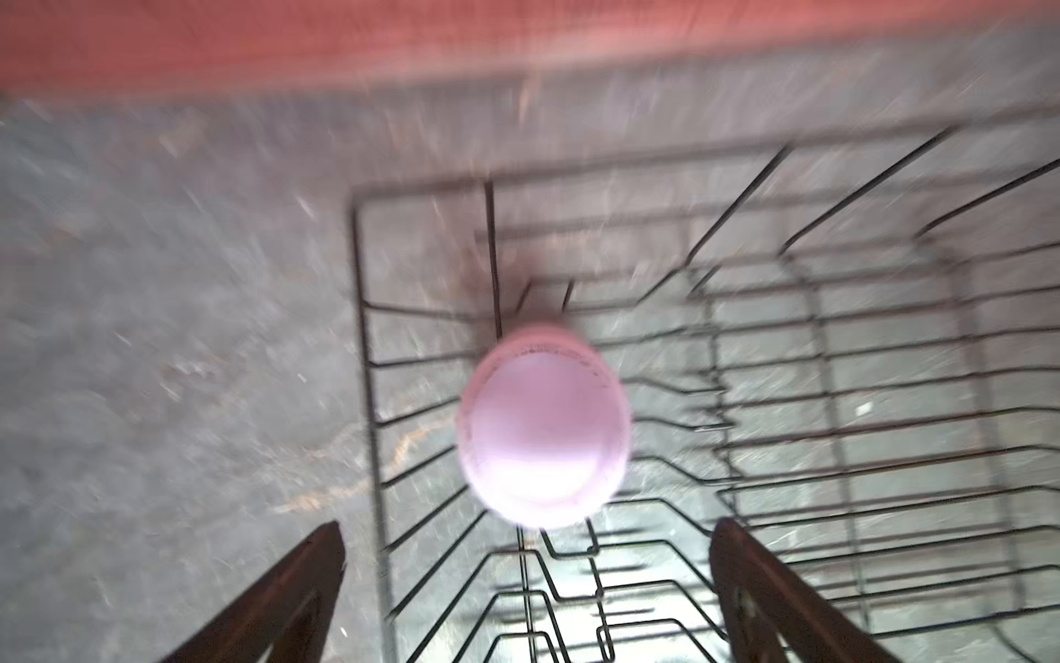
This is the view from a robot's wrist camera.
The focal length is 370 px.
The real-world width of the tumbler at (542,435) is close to 62 mm.
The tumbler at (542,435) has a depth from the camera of 128 mm.
